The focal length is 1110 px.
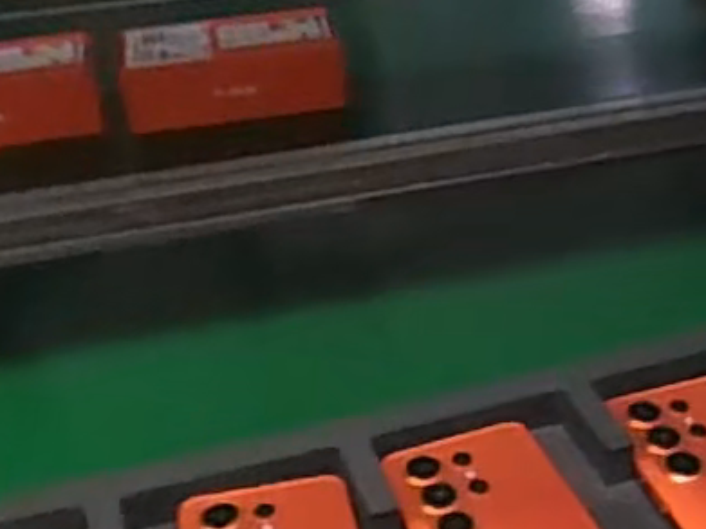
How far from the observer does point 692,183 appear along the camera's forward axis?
6.703 feet

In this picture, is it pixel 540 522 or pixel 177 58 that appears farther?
pixel 177 58

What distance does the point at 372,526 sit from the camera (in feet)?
1.596

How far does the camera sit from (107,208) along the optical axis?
2.836ft

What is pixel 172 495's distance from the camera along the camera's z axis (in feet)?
1.681

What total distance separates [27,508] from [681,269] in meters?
1.806

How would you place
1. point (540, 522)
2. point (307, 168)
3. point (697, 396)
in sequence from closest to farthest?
1. point (540, 522)
2. point (697, 396)
3. point (307, 168)

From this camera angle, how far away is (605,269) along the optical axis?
2295 mm

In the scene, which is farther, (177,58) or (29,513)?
(177,58)

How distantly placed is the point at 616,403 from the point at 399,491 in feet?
0.404

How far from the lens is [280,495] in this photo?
506 mm

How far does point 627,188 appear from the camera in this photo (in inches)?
87.41

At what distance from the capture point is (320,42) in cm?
97.6

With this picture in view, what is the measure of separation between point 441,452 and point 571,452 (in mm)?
66

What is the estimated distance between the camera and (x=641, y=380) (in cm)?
54.7

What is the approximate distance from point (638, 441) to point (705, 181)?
158.6cm

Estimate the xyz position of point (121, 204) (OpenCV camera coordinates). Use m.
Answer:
(-0.175, -0.045, 0.870)

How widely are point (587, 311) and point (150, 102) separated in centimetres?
159.6

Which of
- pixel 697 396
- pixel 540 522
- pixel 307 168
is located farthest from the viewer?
pixel 307 168

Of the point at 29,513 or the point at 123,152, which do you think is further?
the point at 123,152

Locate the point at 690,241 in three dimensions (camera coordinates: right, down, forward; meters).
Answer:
(0.646, -0.046, 2.086)

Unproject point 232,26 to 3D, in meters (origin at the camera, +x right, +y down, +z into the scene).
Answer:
(-0.104, -0.206, 0.992)

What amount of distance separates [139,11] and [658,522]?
2.751ft
